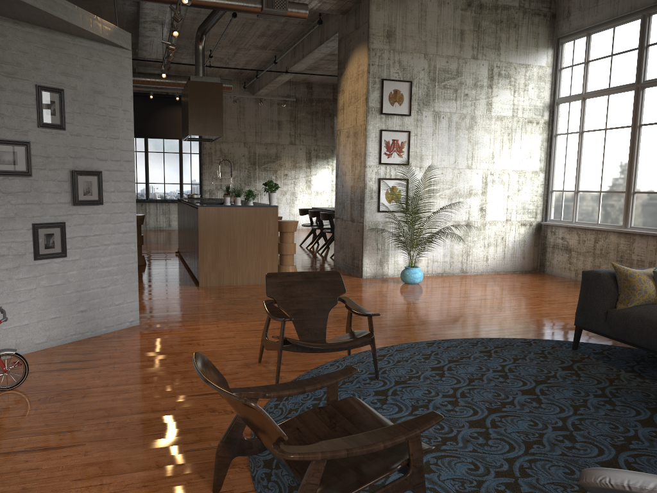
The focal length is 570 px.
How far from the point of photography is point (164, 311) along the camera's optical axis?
7.06 m

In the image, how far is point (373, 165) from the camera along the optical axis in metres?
9.68

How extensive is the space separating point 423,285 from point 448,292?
66cm

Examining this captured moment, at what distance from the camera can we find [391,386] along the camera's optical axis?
455 centimetres

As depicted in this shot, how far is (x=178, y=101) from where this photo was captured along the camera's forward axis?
62.5ft

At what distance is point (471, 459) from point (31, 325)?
4.11 metres

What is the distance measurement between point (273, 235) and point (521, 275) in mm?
4755

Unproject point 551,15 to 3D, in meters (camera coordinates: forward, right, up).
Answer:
(10.41, 4.08, 4.56)

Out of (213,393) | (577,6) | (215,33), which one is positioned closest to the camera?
(213,393)

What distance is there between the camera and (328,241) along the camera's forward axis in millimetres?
13716

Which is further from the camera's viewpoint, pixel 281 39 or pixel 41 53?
pixel 281 39

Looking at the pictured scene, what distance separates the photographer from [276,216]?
9.03 m

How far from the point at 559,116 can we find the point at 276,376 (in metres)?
8.50

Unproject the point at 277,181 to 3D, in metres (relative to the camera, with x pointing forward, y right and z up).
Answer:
(20.51, -1.84, 2.99)

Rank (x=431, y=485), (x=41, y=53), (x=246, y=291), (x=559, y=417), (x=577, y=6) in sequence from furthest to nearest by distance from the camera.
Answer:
(x=577, y=6) → (x=246, y=291) → (x=41, y=53) → (x=559, y=417) → (x=431, y=485)

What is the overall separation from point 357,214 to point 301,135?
11296mm

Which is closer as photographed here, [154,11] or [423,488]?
[423,488]

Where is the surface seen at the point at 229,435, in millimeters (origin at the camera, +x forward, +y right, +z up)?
(2873, -501, -862)

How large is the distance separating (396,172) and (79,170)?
566cm

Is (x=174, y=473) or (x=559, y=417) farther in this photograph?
(x=559, y=417)

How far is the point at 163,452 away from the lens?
3.36 meters

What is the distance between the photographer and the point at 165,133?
1906cm

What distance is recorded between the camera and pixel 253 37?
47.1 feet
